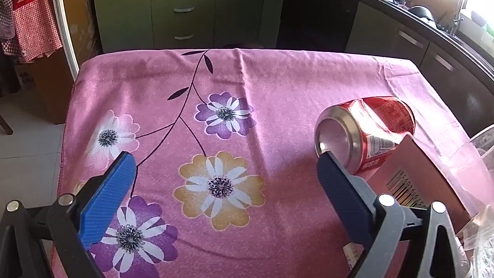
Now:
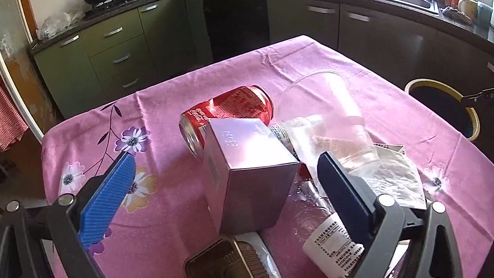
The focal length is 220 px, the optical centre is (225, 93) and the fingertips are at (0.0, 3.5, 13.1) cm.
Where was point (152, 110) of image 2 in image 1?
[257, 80]
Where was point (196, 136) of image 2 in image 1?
[358, 142]
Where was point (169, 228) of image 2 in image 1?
[279, 267]
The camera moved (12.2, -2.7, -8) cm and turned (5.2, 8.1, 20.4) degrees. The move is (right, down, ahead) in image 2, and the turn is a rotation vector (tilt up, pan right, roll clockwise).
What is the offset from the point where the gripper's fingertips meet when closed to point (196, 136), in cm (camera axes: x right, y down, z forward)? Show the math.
Match in image 1: (358, 142)
Lens distortion: too large to triangulate
Depth by eye: about 22.8 cm
Right of the camera: about -3.1 cm
Down from the camera: about 4.6 cm
From the fingertips = (right, down, depth) - fingertips = (-3.1, 4.6, 22.8) - (0.0, 3.5, 13.1) = (-3.1, 1.1, 9.7) cm
Would closing now pinch that exact spot? no
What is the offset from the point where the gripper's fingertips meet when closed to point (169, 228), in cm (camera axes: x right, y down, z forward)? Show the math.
Match in image 1: (279, 267)
Lens distortion: too large to triangulate
Depth by eye: about 19.0 cm
Right of the camera: about -5.9 cm
Down from the camera: about 14.0 cm
From the fingertips = (right, down, depth) - fingertips = (-5.9, 14.0, 19.0) - (0.0, 3.5, 13.1) = (-5.9, 10.5, 5.9) cm
Would closing now pinch that exact spot? no
